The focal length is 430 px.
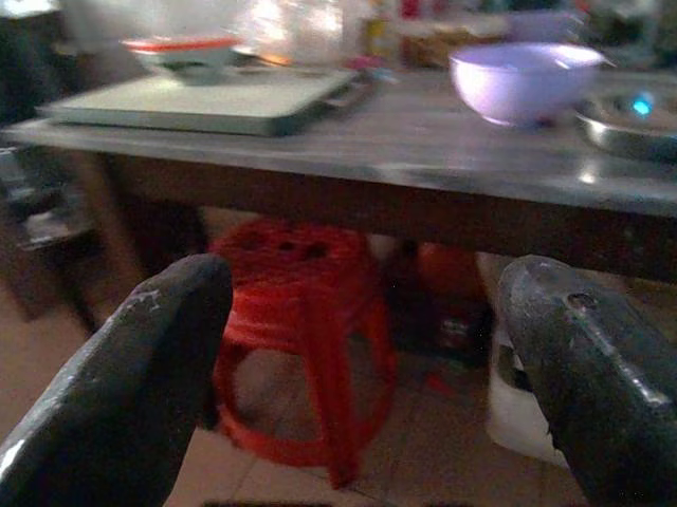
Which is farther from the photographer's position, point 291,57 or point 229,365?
point 229,365

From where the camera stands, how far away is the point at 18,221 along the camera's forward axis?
0.88 metres

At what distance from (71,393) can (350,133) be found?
42.4 centimetres

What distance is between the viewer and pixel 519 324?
0.09m

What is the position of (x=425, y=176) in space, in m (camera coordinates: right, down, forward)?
(0.070, -0.064, 0.361)

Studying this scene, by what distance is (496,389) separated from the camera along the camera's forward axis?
819 mm

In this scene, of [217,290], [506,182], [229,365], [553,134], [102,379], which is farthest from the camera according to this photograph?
[229,365]

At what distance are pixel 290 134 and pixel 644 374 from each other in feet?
1.45

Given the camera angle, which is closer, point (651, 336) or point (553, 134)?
point (651, 336)

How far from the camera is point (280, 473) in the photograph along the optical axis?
873mm

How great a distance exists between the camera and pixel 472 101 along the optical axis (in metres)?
0.42

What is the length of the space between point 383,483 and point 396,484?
0.083 feet

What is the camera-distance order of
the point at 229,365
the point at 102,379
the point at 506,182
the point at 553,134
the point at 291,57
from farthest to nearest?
1. the point at 229,365
2. the point at 291,57
3. the point at 553,134
4. the point at 506,182
5. the point at 102,379

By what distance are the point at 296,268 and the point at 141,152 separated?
280mm

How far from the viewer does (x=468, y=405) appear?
0.97 metres

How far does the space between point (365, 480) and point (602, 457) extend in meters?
0.90

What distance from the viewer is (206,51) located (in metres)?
0.63

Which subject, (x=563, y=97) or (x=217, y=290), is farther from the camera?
(x=563, y=97)

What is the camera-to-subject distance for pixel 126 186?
53.0 centimetres

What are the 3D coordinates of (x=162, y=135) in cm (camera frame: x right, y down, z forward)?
(-20.4, -13.2, 48.0)

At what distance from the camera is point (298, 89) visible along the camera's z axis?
543 mm

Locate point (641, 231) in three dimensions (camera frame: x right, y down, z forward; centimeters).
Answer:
(23.0, -1.6, 32.8)

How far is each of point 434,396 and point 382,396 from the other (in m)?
0.13
